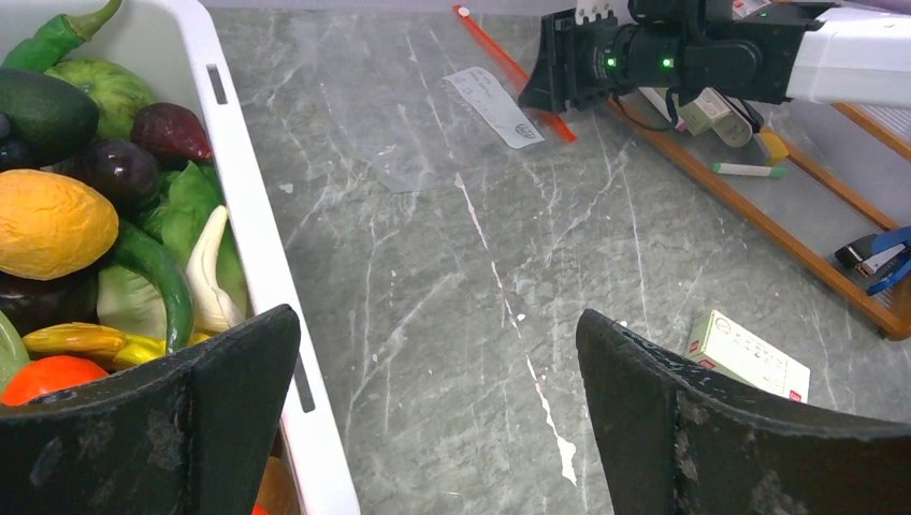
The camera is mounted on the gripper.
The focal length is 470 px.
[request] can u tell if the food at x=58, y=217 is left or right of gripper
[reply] My answer: left.
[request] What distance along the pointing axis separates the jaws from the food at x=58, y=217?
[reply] I'd say 0.079 m.
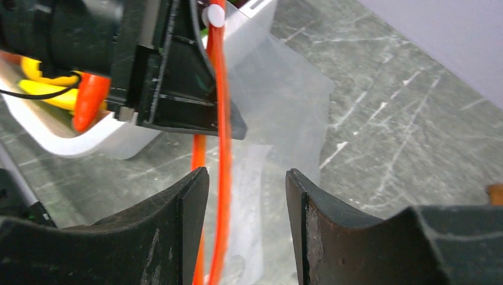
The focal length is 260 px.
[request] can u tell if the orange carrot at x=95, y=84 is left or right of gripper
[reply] My answer: left.
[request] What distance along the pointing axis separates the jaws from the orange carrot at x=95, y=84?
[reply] I'd say 0.167 m.
